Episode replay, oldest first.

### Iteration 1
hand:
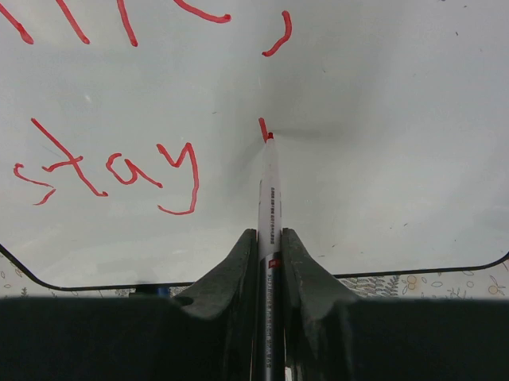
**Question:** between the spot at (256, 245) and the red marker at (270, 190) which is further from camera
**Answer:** the red marker at (270, 190)


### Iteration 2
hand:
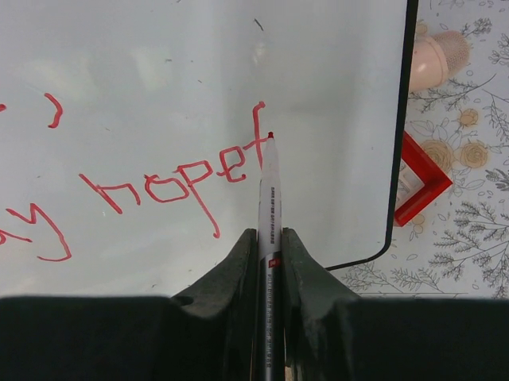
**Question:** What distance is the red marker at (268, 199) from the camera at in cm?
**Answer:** 15.4 cm

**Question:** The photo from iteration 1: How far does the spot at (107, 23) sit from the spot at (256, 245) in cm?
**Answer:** 11.4 cm

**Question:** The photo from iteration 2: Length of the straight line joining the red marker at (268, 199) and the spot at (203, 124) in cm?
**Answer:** 7.7 cm


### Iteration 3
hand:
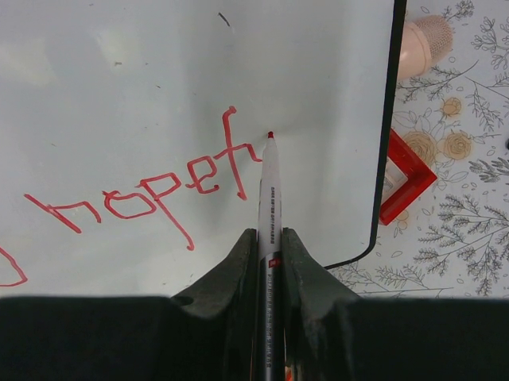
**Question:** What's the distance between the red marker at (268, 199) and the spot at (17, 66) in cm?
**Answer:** 11.6 cm

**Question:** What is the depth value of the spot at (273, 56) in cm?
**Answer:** 15.9 cm

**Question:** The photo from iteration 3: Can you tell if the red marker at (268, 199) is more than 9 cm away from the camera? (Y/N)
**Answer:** Y

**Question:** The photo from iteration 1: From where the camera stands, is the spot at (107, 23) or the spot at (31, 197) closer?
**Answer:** the spot at (107, 23)

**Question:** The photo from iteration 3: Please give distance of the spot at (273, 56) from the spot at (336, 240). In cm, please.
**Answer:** 17.5 cm

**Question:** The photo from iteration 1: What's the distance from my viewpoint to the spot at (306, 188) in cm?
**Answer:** 22.1 cm

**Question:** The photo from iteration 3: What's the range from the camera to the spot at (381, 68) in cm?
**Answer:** 17.4 cm

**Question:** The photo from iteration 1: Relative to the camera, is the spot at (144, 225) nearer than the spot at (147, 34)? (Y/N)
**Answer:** N

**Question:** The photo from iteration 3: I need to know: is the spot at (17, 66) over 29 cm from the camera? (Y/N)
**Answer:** N

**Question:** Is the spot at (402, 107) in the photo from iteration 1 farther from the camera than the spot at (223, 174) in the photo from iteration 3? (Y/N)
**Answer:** N

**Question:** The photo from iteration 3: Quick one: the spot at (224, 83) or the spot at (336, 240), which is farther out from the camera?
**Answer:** the spot at (336, 240)

